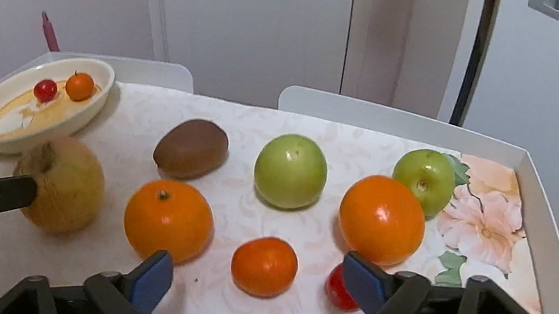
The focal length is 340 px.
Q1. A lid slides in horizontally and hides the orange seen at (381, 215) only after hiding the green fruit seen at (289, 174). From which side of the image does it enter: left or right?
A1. Left.

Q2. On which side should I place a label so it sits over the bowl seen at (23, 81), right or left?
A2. Left.

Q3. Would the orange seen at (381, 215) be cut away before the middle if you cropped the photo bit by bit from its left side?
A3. No.

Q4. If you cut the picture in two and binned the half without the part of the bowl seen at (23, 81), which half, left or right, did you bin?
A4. Right.

